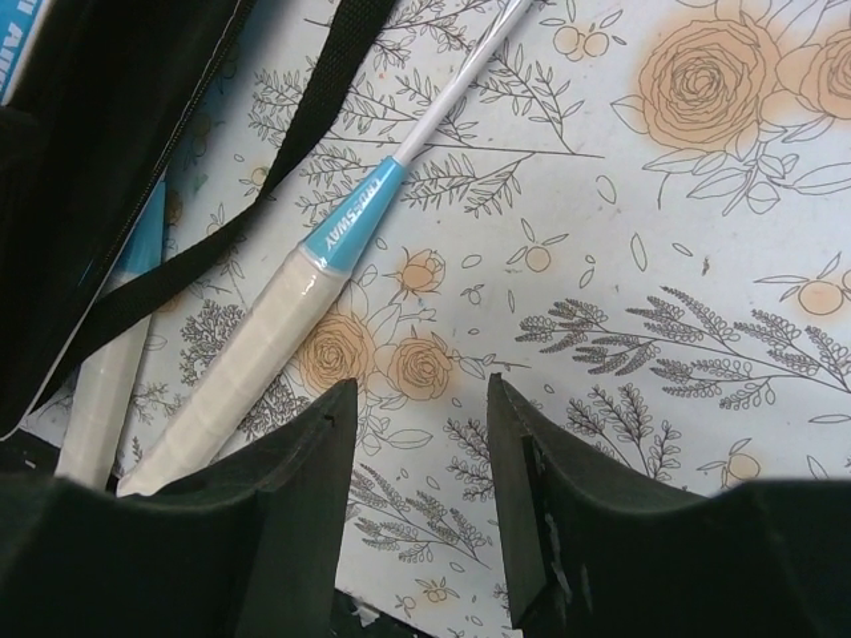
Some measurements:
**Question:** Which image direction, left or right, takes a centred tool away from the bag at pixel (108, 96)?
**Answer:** Right.

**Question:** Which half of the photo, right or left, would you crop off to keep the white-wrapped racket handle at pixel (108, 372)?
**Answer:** Right.

